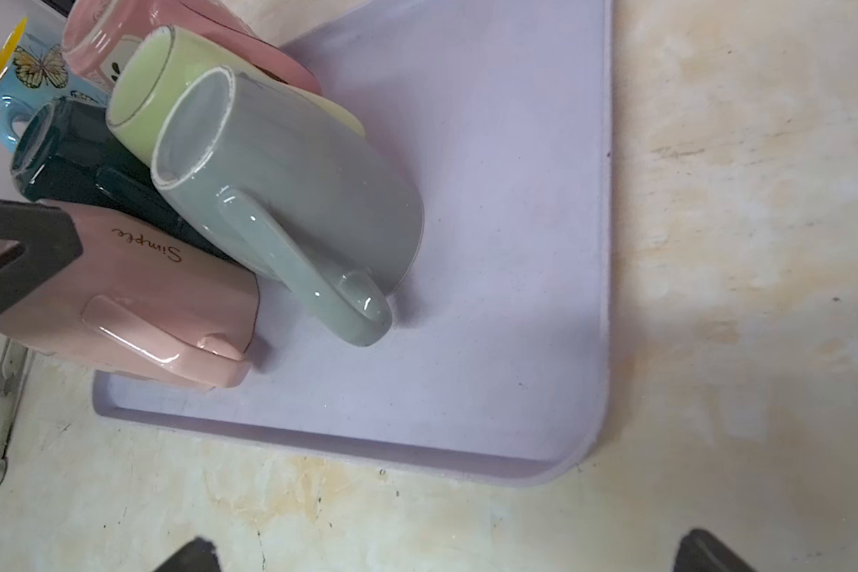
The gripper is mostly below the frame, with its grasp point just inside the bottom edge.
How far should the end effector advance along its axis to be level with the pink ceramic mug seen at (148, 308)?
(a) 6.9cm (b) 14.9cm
(b) 14.9cm
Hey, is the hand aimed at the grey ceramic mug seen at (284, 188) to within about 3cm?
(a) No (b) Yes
(a) No
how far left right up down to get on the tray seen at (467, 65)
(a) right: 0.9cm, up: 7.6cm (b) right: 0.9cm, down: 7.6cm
(a) right: 0.9cm, up: 7.6cm
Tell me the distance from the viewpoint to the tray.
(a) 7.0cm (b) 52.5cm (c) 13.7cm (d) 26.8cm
(d) 26.8cm
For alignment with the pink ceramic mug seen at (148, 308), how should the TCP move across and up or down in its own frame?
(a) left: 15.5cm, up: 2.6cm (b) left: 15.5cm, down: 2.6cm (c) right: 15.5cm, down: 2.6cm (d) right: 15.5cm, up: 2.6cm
(b) left: 15.5cm, down: 2.6cm
